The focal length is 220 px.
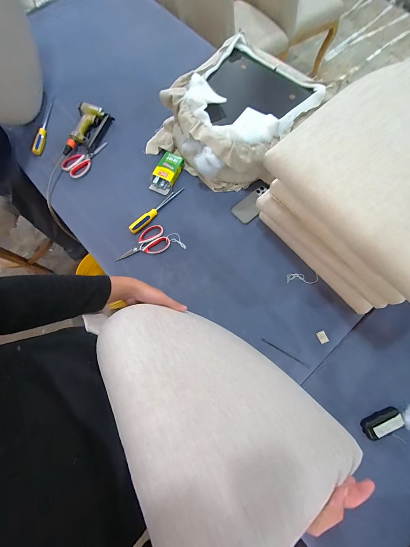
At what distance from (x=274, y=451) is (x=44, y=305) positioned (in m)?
0.438

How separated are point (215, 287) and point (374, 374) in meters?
0.526

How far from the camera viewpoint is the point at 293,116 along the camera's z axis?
0.742 metres

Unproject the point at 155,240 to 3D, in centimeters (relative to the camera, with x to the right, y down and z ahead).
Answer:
(-17.1, -11.2, 77.4)

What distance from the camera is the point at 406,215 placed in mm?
433

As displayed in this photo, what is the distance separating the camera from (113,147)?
2.902 feet

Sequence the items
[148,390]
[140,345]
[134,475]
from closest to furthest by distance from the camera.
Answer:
[134,475], [148,390], [140,345]

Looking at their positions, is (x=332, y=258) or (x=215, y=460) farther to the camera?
(x=332, y=258)

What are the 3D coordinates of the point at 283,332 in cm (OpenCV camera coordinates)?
(24.0, 18.0, 69.0)

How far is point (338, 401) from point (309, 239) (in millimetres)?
465

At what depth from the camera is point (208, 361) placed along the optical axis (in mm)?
384

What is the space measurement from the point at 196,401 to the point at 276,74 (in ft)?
3.499

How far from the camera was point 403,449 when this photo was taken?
602mm

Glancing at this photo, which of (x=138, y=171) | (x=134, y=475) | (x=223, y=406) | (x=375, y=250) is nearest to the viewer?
(x=134, y=475)

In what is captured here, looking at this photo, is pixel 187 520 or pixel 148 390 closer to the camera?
pixel 187 520

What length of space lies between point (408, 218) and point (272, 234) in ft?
1.263

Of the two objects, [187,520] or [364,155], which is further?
[364,155]

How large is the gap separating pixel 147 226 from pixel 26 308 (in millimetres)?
461

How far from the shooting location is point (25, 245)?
5.294 ft

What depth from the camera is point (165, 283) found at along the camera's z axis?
0.756 metres

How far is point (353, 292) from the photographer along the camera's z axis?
0.663 meters

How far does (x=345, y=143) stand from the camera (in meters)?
0.471

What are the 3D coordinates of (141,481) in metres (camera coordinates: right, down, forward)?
(-0.057, 0.187, 0.202)
